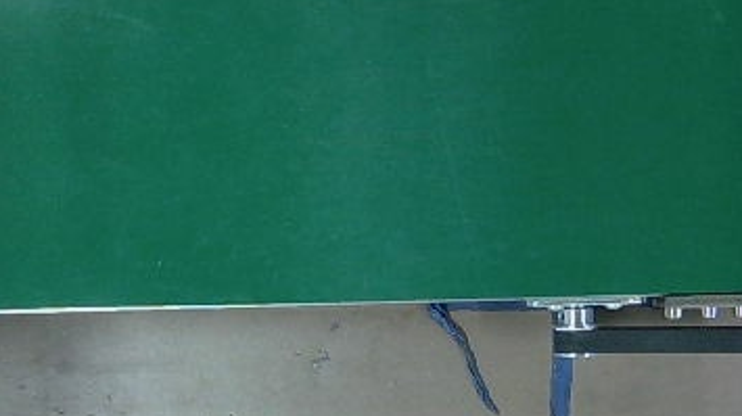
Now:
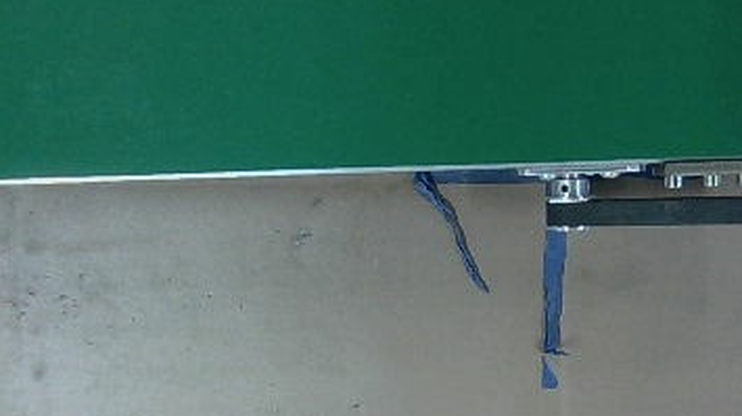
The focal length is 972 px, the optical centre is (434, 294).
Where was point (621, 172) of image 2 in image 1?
[624, 304]
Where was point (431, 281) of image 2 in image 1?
[444, 403]
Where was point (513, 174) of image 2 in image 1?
[522, 305]
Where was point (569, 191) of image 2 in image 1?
[575, 320]
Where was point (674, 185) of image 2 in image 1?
[673, 315]
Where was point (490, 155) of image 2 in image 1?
[501, 288]
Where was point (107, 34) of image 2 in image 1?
[148, 175]
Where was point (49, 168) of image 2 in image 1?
[88, 297]
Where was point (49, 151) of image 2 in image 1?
[89, 281]
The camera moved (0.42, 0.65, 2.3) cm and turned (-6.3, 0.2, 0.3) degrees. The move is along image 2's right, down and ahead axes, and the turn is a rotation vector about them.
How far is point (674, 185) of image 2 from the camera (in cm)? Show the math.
Match in image 1: (673, 315)
Lens distortion: small
Without the rotation = (673, 315) rotated by (6.3, -0.2, -0.3) degrees = (670, 207)
Disparity in y = 207 − 185 = 22 px
Pixels from centre = 207 − 294 = -87 px
Depth = (focal length × move down − pixels from centre × move ahead) ÷ disparity = (972 × 0.65 − (-87) × 2.3) ÷ 22 = (631.8 − (-200.1)) ÷ 22 = 831.9 ÷ 22 = 37.8 cm
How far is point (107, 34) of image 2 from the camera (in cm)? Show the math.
Match in image 1: (148, 175)
Lens distortion: small
Without the rotation = (148, 175) rotated by (6.3, -0.2, -0.3) degrees = (138, 66)
Disparity in y = 66 − 34 = 32 px
Pixels from centre = 66 − 294 = -228 px
Depth = (focal length × move down − pixels from centre × move ahead) ÷ disparity = (972 × 0.65 − (-228) × 2.3) ÷ 32 = (631.8 − (-524.4)) ÷ 32 = 1156.2 ÷ 32 = 36.1 cm
